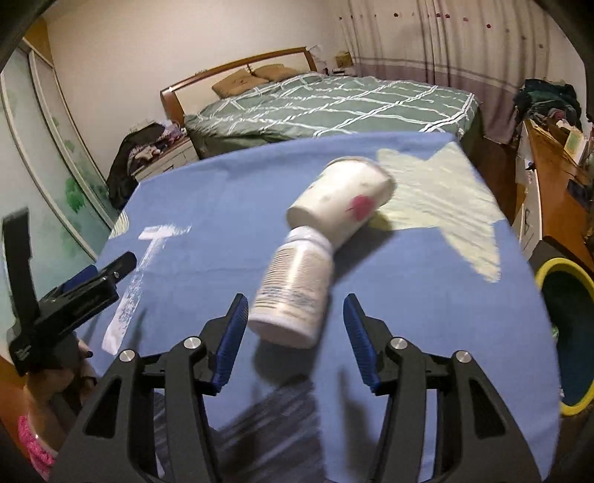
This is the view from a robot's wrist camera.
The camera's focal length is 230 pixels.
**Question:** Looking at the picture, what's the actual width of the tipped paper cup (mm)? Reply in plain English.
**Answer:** 57 millimeters, roughly.

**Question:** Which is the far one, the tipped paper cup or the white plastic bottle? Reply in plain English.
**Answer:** The tipped paper cup lies farther out.

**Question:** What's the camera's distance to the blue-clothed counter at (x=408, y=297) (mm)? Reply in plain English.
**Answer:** I'd estimate 160 millimeters.

